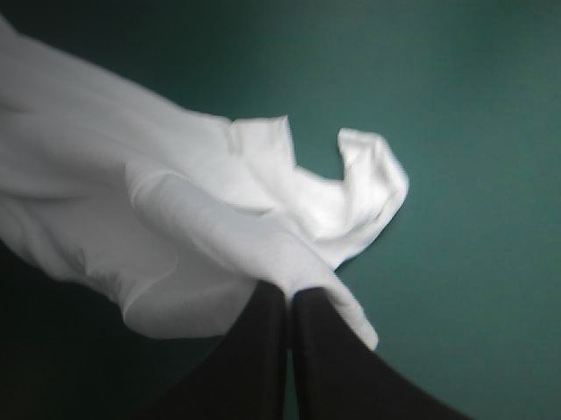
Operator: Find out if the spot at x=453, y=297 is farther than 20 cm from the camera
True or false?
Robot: true
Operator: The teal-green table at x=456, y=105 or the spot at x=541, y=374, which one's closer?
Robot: the spot at x=541, y=374
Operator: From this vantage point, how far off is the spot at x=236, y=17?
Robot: 58.5 cm
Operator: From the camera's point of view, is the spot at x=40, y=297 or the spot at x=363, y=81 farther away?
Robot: the spot at x=363, y=81
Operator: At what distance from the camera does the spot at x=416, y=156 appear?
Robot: 49.6 cm
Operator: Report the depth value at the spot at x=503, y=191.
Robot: 47.8 cm
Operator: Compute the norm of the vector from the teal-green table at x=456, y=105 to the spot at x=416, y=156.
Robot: 8.9 cm
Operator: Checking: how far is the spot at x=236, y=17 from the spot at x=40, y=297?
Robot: 41.3 cm
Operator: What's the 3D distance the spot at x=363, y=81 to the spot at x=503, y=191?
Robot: 20.6 cm
